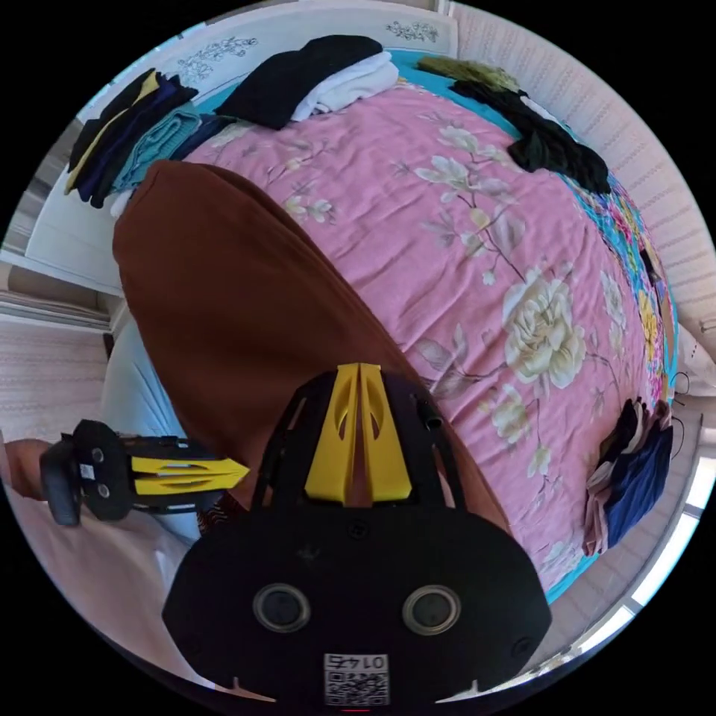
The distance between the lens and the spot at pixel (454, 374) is 26.3 centimetres.
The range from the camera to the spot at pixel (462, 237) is 27.4 centimetres.
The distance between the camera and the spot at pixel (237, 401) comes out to 25.7 centimetres.
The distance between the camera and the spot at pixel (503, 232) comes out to 27.0 centimetres.
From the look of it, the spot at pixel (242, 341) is 25.6 centimetres from the camera.
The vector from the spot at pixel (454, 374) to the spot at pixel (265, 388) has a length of 25.2 centimetres.
